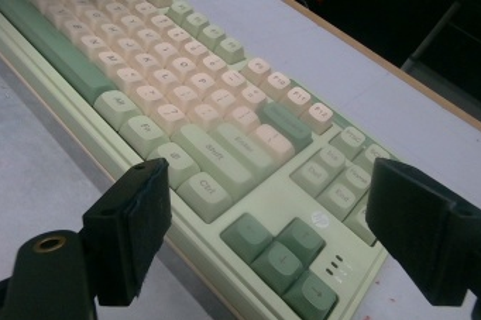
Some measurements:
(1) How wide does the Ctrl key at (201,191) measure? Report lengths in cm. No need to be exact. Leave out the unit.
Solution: 2
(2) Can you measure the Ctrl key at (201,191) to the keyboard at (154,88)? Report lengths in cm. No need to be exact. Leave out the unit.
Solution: 8
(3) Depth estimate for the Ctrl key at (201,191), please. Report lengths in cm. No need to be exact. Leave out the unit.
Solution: 14
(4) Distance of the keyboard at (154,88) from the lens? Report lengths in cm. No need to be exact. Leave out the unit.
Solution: 18
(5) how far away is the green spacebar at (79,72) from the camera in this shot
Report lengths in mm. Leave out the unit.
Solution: 172
